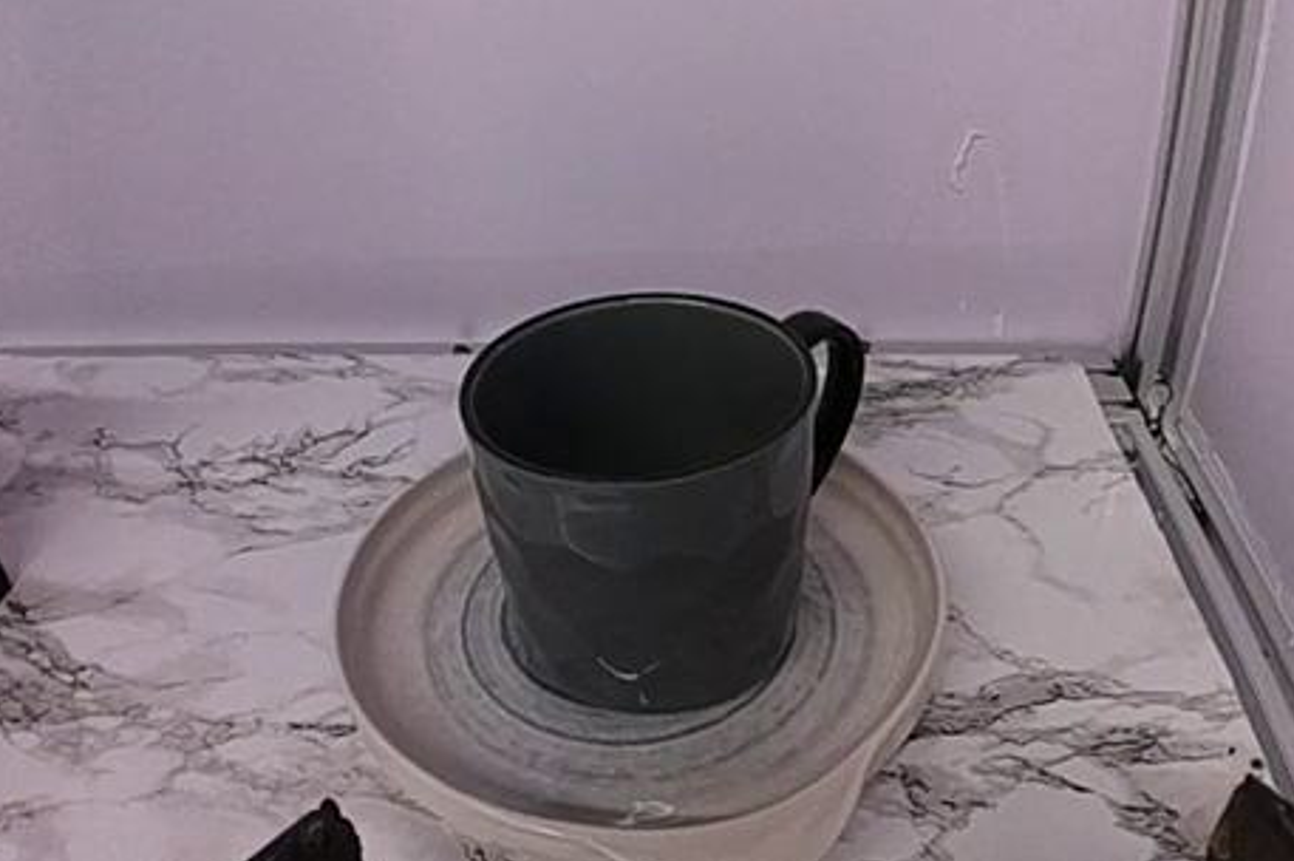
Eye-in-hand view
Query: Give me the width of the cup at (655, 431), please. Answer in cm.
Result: 8.3cm
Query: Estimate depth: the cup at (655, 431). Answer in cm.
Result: 29.1cm
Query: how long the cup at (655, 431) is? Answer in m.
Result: 0.117m
